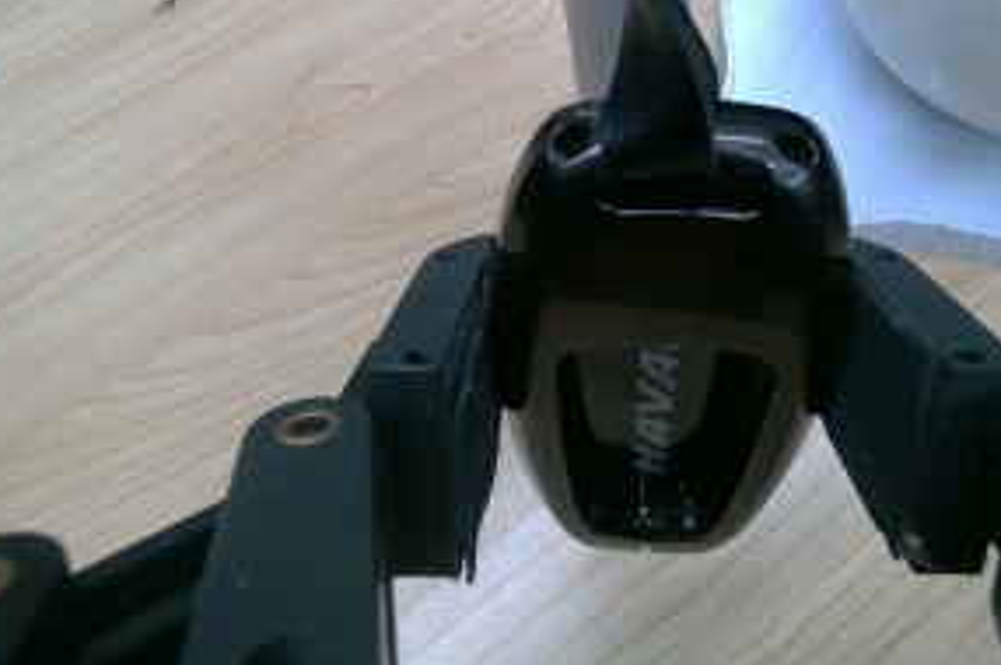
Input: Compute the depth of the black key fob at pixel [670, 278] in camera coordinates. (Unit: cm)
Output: 8.9 centimetres
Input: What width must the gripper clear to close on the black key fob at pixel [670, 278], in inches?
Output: 1.7 inches
